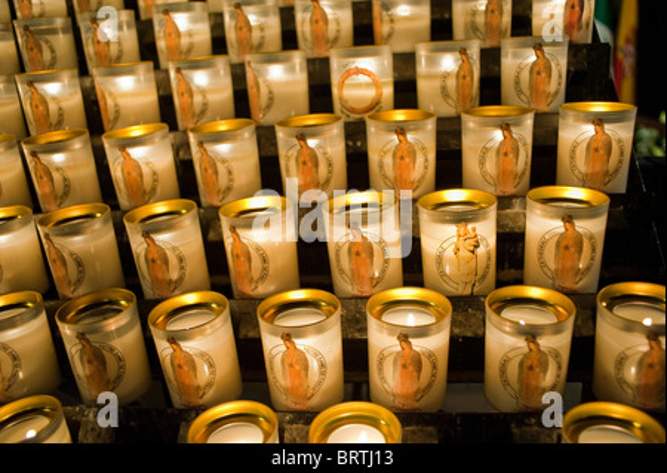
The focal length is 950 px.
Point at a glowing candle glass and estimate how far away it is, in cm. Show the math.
Position in the image: (630, 346)
Opposite edges: (630, 282), (630, 405)
Apparent span = 405 - 282 = 123 px
Physical span ≈ 7.9 cm
Depth = focal length · physical span / apparent span = 950 · 7.9 / 123 = 61.0 cm
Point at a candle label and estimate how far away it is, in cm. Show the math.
Position in the image: (297, 371)
Opposite edges: (283, 334), (310, 408)
Apparent span = √((310 - 283)² + (408 - 334)²) = 79 px
Physical span ≈ 5.3 cm
Depth = focal length · physical span / apparent span = 950 · 5.3 / 79 = 63.7 cm
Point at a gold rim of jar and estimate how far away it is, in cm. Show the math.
Position in the image: (532, 300)
Opposite edges: (485, 306), (575, 312)
Apparent span = √((575 - 485)² + (312 - 306)²) = 90 px
Physical span ≈ 6.1 cm
Depth = focal length · physical span / apparent span = 950 · 6.1 / 90 = 64.4 cm
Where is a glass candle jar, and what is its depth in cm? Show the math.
Position in the image: (526, 346)
Opposite edges: (515, 411), (535, 286)
Apparent span = √((535 - 515)² + (411 - 286)²) = 127 px
Physical span ≈ 8.3 cm
Depth = focal length · physical span / apparent span = 950 · 8.3 / 127 = 62.1 cm
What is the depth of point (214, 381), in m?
0.659
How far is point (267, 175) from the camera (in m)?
0.826
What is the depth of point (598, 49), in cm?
79.1
